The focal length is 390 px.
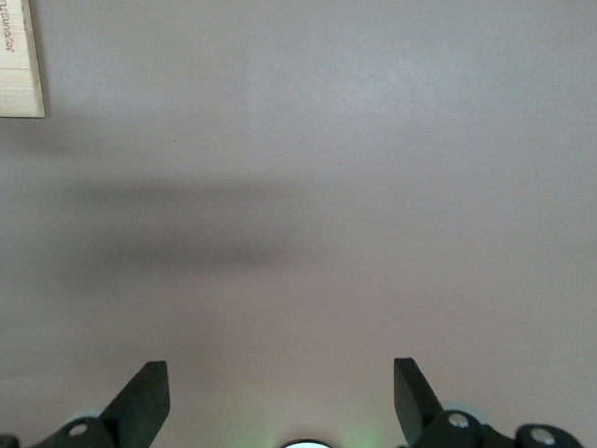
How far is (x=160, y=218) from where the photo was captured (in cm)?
59.0

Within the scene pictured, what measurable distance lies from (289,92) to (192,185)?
19.6cm

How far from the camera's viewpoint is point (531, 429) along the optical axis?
3.75 inches

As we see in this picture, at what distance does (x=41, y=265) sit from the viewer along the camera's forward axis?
61.4 centimetres

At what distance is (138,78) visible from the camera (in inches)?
21.31

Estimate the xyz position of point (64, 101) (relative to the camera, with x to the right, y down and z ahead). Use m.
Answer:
(-0.334, -0.174, 0.551)

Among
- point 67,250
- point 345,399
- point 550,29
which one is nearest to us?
point 550,29

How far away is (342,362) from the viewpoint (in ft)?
2.106

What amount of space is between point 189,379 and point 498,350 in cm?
52.3

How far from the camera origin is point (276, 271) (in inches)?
23.86

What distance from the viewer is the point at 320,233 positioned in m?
0.588

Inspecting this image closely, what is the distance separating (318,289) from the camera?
61.1cm

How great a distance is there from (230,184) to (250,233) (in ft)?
0.266

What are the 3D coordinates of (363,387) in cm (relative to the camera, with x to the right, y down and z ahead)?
(11.1, 28.0, 65.3)

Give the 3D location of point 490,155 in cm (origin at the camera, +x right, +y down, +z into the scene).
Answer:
(28.0, -10.0, 55.1)

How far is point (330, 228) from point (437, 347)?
27.2 cm

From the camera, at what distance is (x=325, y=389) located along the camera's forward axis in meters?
0.656

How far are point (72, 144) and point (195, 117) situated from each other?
187mm

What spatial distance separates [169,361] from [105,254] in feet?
0.676

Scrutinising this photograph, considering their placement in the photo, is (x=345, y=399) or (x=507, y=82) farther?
(x=345, y=399)

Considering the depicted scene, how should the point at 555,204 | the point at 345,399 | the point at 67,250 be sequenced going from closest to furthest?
the point at 555,204 → the point at 67,250 → the point at 345,399

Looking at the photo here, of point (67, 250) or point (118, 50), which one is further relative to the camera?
point (67, 250)
